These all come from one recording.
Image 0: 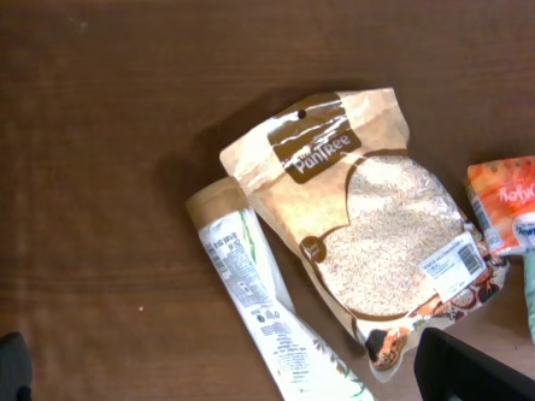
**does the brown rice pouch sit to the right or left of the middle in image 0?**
Right

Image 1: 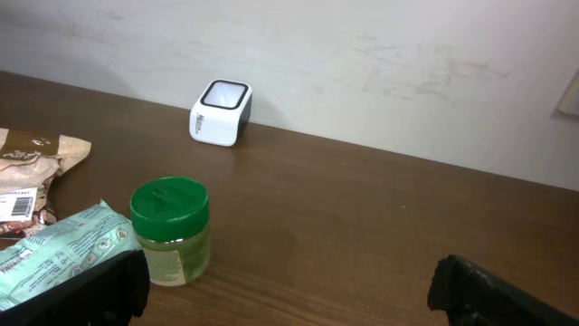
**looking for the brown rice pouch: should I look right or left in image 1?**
Left

